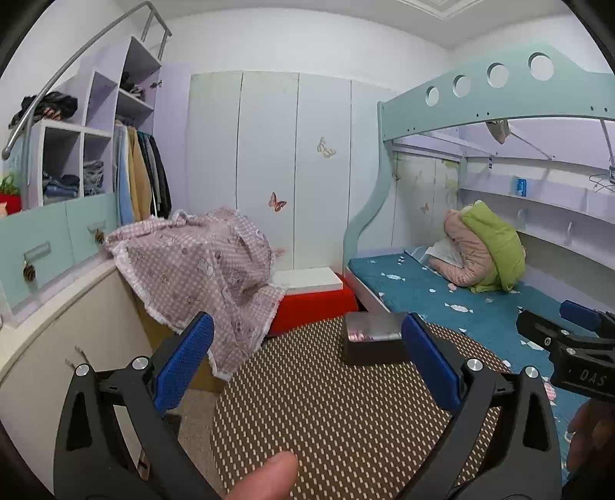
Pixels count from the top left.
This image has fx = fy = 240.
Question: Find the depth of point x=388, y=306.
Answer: 1170 mm

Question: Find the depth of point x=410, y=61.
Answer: 1450 mm

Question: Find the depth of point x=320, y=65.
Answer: 1360 mm

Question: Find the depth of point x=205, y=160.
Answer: 1397 mm

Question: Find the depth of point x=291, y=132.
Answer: 1469 mm

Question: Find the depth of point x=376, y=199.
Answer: 1699 mm

